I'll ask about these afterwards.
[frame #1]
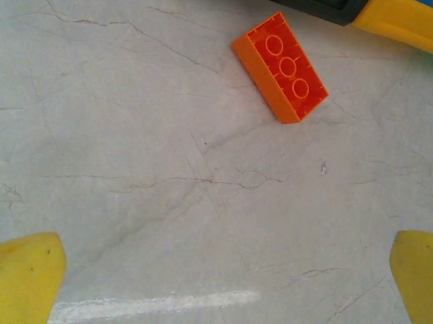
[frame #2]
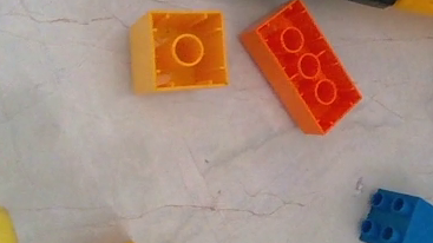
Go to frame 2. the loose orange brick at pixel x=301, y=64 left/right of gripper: Right
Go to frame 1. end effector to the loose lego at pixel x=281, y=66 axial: 136 mm
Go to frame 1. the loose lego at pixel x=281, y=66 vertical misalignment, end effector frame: Up 14 mm
